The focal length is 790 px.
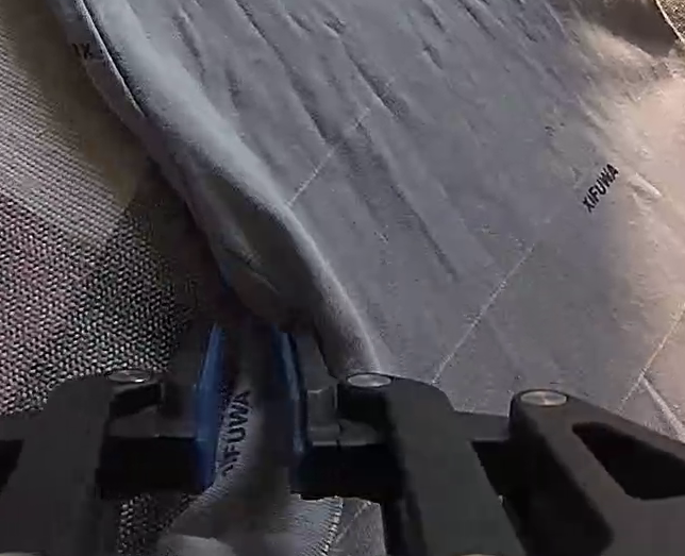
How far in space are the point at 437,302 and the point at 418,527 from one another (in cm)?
11.7

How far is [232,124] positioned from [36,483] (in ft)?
0.403

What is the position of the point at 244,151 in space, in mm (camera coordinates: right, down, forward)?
(-22, -29, 179)

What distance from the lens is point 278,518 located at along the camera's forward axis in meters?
0.140

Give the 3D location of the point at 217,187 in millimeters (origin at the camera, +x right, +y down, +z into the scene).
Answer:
(-27, -19, 169)

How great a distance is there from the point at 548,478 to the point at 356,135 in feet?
0.414

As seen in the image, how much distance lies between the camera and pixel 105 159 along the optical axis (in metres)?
0.170

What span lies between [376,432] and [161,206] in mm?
89

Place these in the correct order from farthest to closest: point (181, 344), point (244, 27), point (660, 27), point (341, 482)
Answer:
point (660, 27)
point (244, 27)
point (181, 344)
point (341, 482)

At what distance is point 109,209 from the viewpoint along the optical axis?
0.166 m

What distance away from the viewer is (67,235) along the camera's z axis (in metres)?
0.162

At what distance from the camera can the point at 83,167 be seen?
168 mm

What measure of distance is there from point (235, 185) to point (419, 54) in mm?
71

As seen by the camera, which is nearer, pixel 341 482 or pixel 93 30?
pixel 341 482

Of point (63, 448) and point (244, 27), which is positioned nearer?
point (63, 448)

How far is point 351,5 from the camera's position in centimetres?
20.5

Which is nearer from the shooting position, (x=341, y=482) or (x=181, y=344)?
(x=341, y=482)

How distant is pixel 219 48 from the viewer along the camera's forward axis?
0.615ft

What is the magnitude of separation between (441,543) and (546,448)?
0.071 ft

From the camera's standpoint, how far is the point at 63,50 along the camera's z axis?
17.5 centimetres

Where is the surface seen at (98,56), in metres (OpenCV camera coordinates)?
(-0.056, -0.050, 0.172)

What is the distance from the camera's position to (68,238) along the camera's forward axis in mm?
161

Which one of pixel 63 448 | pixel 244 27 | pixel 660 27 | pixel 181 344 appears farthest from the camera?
pixel 660 27
